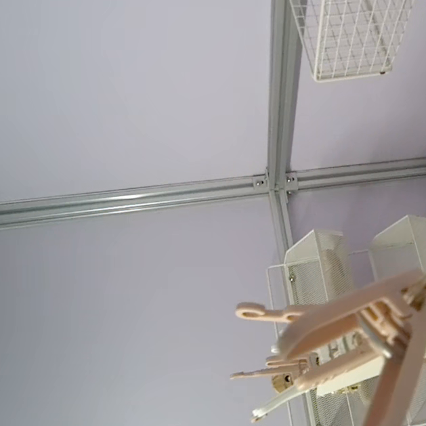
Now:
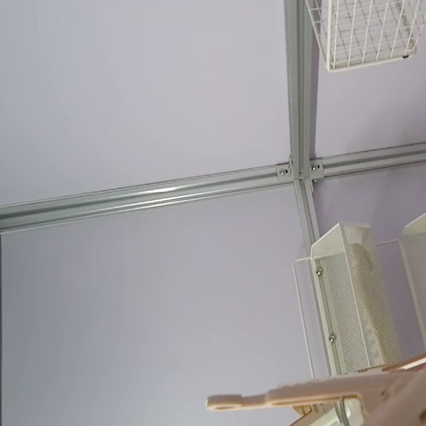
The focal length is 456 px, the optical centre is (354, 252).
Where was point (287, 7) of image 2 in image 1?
[274, 26]
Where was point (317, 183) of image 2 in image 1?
[291, 194]
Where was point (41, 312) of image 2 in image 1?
[10, 312]
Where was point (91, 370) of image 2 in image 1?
[60, 370]
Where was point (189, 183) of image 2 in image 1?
[168, 190]
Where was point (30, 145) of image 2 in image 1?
[12, 143]
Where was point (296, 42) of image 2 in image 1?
[280, 58]
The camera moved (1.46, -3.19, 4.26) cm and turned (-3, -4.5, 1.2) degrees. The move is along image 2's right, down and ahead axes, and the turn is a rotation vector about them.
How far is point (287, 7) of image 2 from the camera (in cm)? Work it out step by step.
Match in image 1: (274, 26)
Lens distortion: small, but non-square pixels can throw off triangulation
Depth by eye ≈ 53.1 cm
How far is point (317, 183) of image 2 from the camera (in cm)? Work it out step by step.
Match in image 1: (291, 194)
Lens distortion: small, but non-square pixels can throw off triangulation
Depth by eye ≈ 90.6 cm
